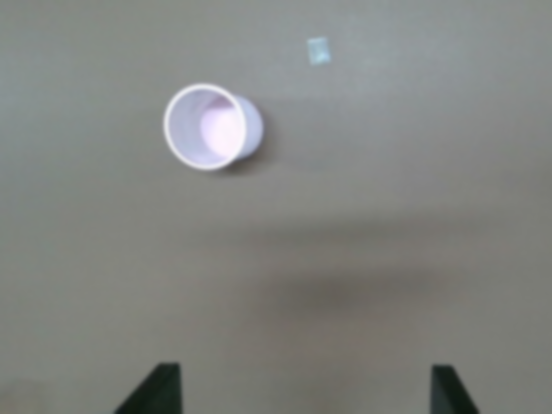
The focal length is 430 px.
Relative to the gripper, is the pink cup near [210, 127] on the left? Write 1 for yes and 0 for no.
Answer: 1
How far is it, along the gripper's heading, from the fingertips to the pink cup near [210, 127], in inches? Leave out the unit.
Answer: 15.2
